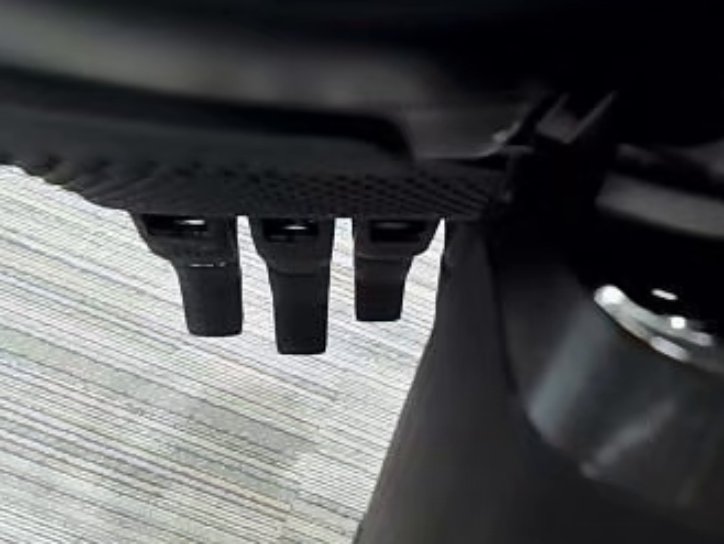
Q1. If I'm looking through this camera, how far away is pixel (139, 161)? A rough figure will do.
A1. Looks like 3 inches.

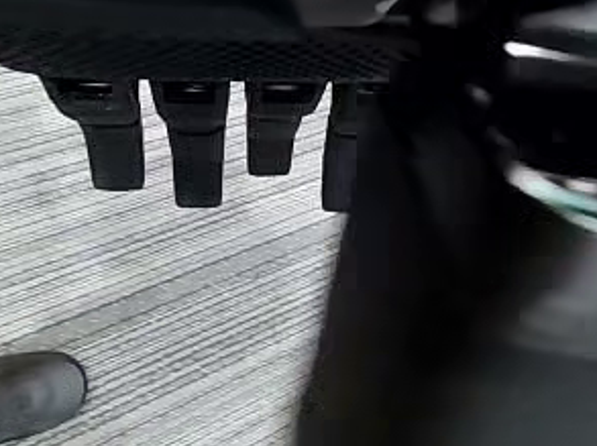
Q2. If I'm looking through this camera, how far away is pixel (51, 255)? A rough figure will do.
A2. Looks like 23 inches.

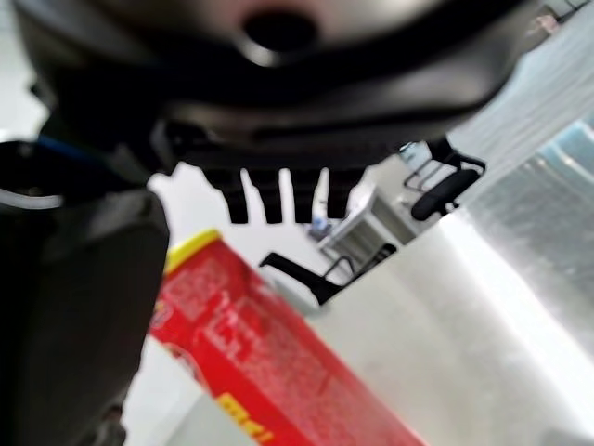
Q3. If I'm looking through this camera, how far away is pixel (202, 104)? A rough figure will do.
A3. Looks like 2 inches.

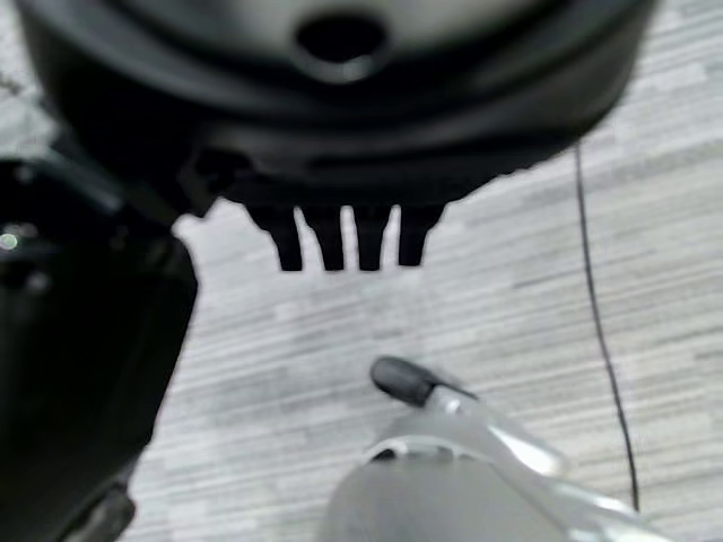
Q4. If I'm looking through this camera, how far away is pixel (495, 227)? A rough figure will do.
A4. Looks like 24 inches.

